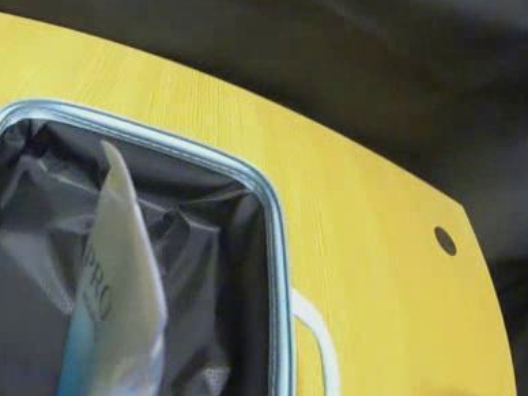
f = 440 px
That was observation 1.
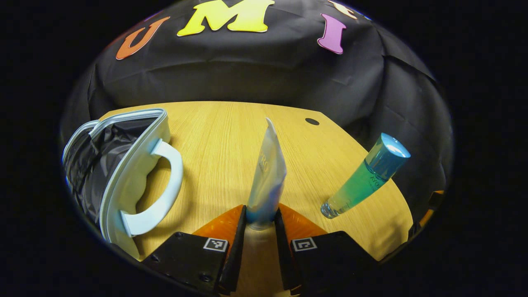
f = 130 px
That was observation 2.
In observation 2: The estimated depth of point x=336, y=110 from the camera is 58 cm.
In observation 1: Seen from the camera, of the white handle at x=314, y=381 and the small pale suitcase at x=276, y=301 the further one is the white handle.
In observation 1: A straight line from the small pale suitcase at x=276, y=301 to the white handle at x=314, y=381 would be 13 cm long.
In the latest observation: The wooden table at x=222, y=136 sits 27 cm from the camera.
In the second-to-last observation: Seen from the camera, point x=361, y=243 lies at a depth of 51 cm.
